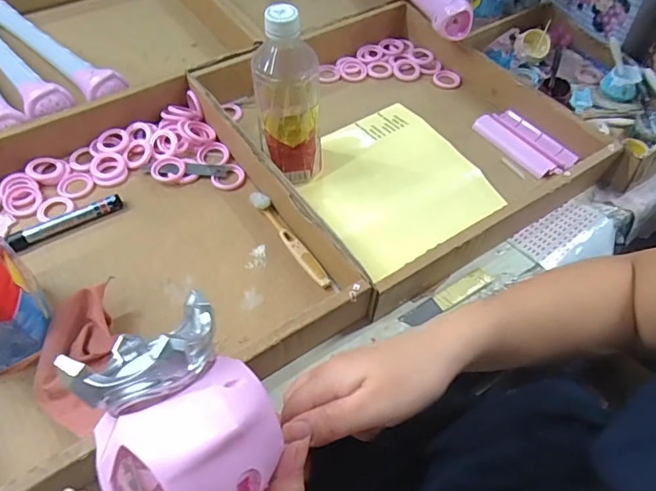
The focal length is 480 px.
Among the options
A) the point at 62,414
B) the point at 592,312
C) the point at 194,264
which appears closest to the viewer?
the point at 592,312

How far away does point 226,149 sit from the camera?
0.572m

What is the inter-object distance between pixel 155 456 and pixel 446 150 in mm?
473

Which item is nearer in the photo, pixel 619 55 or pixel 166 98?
pixel 166 98

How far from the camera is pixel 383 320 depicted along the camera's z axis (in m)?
0.457

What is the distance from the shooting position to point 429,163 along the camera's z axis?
0.562 meters

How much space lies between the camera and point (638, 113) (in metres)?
0.628

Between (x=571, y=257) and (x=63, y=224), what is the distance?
1.743ft

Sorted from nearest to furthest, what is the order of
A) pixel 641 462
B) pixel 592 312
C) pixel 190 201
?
pixel 641 462 < pixel 592 312 < pixel 190 201

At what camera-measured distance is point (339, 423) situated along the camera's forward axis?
0.275 m

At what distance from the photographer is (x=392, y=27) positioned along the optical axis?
0.717 meters

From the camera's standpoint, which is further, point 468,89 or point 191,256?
point 468,89

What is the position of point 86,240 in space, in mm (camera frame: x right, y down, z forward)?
(-245, -5, 489)

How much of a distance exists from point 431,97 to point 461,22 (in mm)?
97

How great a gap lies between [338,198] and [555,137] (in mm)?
287

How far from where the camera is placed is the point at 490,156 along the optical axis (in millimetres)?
584

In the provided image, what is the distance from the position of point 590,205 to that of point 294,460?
46.7 cm

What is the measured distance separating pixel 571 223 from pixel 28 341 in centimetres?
54.5

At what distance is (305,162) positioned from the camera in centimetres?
52.4

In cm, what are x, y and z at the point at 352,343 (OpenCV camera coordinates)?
(2.3, 9.1, 44.3)

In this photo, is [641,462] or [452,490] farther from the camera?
[452,490]

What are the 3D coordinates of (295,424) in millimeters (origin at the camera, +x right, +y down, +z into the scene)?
(-19, 105, 281)

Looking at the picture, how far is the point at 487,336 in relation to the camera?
0.304 meters
